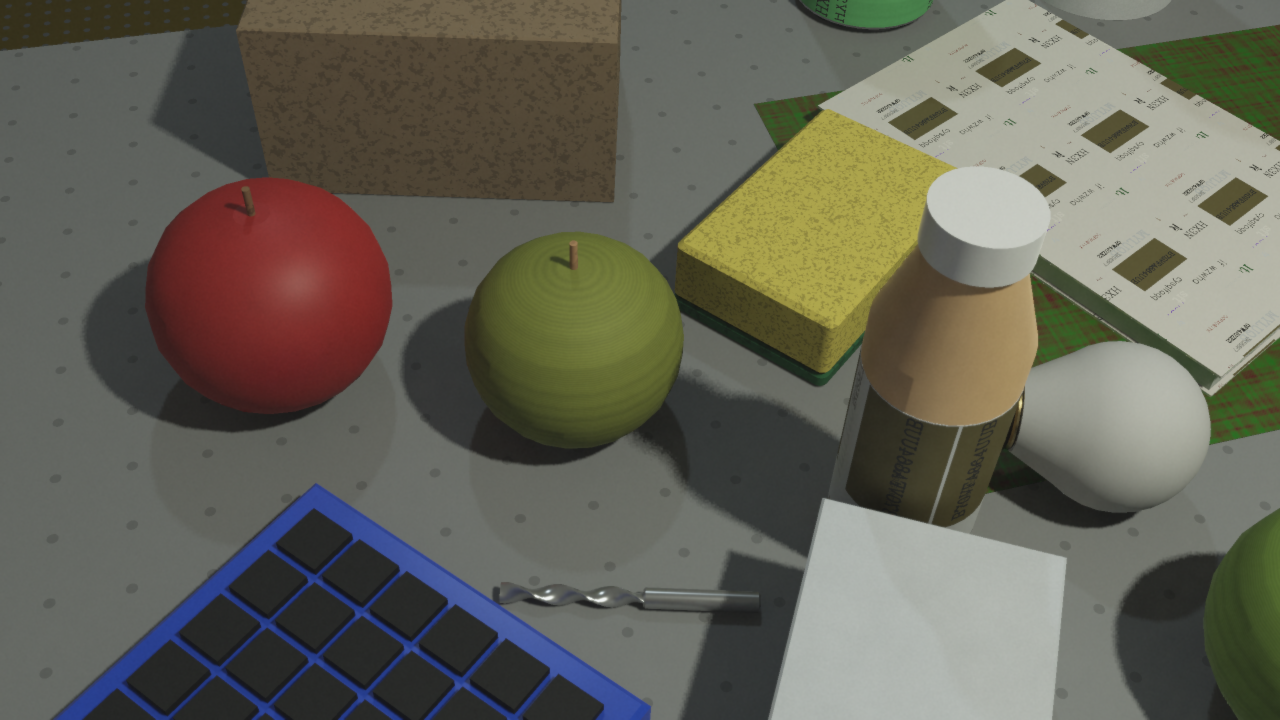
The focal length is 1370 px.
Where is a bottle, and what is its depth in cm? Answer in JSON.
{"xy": [946, 354], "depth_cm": 34.7}
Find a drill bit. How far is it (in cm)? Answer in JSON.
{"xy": [645, 597], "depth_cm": 41.4}
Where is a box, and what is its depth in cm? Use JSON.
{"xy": [437, 95], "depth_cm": 50.4}
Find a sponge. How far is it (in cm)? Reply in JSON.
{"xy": [808, 244], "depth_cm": 48.2}
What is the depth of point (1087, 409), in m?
0.416
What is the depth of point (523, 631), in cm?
39.6
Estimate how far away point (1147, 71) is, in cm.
59.2
